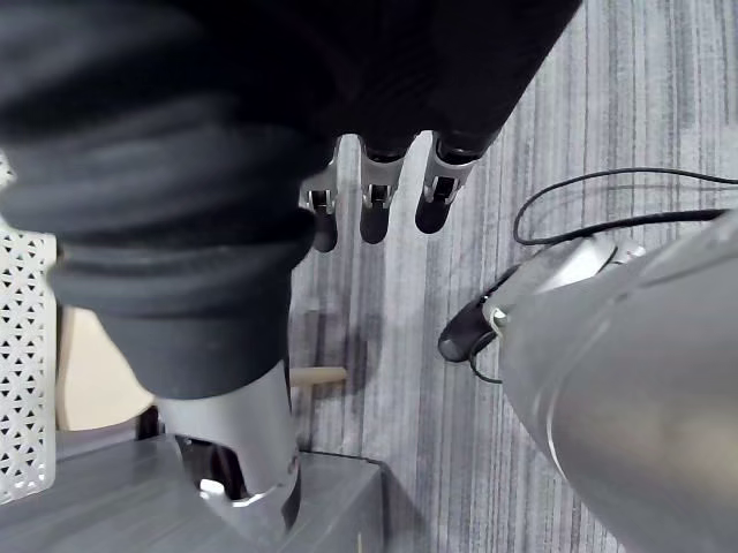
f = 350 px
Q: Given point x=234, y=505 and point x=488, y=355, return the one farther from the camera.
A: point x=488, y=355
Q: Given point x=228, y=404 and point x=35, y=330, return the one farther from the camera.
A: point x=35, y=330
Q: Given point x=273, y=495 and point x=436, y=362, return the one farther from the camera.
A: point x=436, y=362
Q: Say whether point x=505, y=199 is located less than 30 cm from the camera that shot this.
A: no
Q: Compute the norm of the vector from point x=488, y=355 to point x=35, y=330. Use cm. A rough figure will do. Digits only.
A: 56
